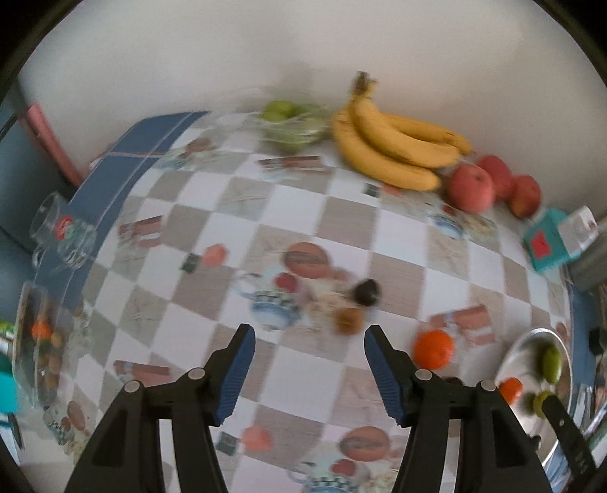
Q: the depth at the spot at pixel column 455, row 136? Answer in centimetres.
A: The depth is 25.3 cm.
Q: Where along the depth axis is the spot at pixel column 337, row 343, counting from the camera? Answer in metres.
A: About 0.216 m.
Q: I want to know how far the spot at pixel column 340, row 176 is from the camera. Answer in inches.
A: About 11.8 in.
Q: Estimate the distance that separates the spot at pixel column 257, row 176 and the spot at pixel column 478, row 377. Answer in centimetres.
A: About 38.3 cm.
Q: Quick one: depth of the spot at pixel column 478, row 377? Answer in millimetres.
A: Its depth is about 192 mm.
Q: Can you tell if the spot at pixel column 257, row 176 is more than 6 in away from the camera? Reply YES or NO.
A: YES
